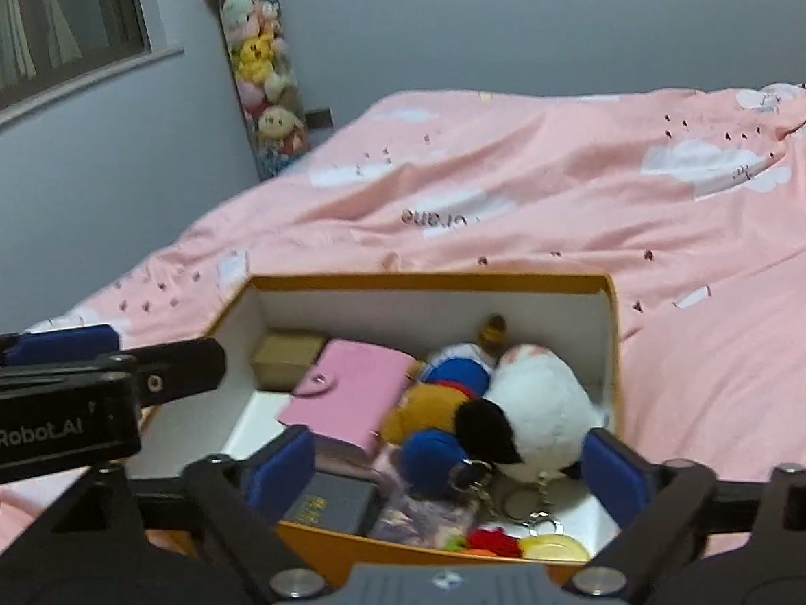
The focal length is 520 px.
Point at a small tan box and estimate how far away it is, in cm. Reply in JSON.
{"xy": [288, 354], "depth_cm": 41.9}
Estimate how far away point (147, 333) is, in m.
0.523
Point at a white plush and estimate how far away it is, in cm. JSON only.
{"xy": [538, 399], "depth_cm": 32.0}
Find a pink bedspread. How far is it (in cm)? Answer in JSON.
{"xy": [767, 234], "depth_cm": 53.3}
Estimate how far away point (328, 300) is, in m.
0.417
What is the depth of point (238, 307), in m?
0.408
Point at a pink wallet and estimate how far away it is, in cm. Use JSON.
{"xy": [349, 392], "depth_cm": 37.5}
